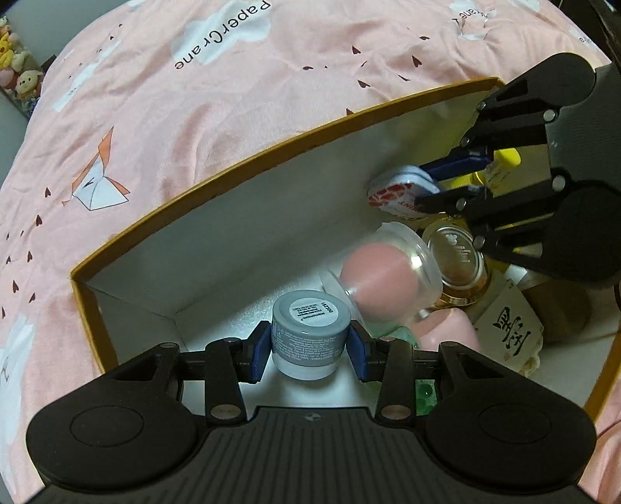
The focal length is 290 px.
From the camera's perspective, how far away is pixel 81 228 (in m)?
0.21

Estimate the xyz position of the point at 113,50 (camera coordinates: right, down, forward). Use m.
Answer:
(-0.330, -0.345, 0.300)

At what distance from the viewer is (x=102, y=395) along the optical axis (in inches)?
2.14

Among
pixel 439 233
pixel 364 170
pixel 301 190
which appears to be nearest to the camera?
pixel 301 190

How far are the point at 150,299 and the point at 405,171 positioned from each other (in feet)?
0.58

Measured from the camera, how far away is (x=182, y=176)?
22.1 cm

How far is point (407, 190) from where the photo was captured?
0.18 meters

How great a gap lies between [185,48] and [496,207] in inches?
17.54

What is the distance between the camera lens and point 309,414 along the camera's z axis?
0.06 meters

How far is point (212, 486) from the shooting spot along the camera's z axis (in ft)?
0.12

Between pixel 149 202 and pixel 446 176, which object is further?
pixel 149 202

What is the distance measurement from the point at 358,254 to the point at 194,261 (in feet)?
0.32

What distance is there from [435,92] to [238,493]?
18.1 cm

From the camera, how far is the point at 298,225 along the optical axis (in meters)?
0.19

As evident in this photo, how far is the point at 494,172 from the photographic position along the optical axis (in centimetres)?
18.1

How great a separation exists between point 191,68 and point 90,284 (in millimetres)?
359

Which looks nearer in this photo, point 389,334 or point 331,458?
point 331,458

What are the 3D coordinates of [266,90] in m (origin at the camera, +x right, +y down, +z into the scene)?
(-0.042, -0.155, 0.235)

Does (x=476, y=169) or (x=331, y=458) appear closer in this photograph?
(x=331, y=458)

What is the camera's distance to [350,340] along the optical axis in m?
0.13

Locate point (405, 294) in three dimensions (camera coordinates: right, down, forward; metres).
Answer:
(0.055, 0.022, 0.164)

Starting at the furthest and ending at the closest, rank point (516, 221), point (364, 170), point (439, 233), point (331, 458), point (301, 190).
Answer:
point (439, 233) → point (364, 170) → point (301, 190) → point (516, 221) → point (331, 458)

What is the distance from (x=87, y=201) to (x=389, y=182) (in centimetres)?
28.7
